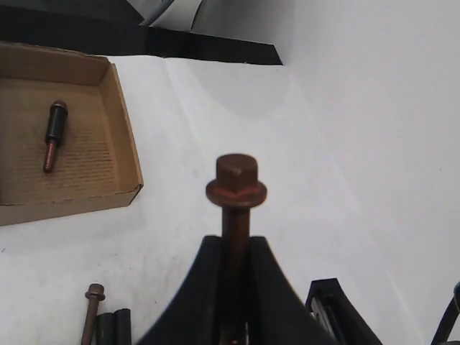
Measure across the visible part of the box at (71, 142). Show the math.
Physical size ≈ 16.3 cm
Edges: (71, 53), (71, 214)
Size in the image = 214 - 53 = 161 px
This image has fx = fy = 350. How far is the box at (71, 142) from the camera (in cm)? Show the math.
Distance from the camera = focal length · physical size / size in the image = 350 · 16.3 / 161 = 35.4 cm
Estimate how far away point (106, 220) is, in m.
0.350
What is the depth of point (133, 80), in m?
0.441
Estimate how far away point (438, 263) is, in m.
0.465
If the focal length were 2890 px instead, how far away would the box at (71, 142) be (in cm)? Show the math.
Distance from the camera = focal length · physical size / size in the image = 2890 · 16.3 / 161 = 292.6 cm
